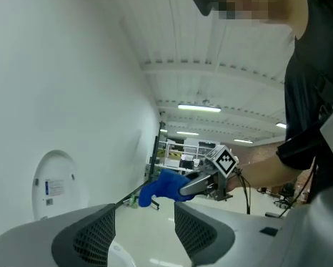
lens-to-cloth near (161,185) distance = 282 millimeters
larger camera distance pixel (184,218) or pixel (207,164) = Pixel (207,164)
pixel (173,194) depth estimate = 267 millimeters
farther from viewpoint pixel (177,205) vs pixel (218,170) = Pixel (218,170)
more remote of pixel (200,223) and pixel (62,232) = Pixel (200,223)
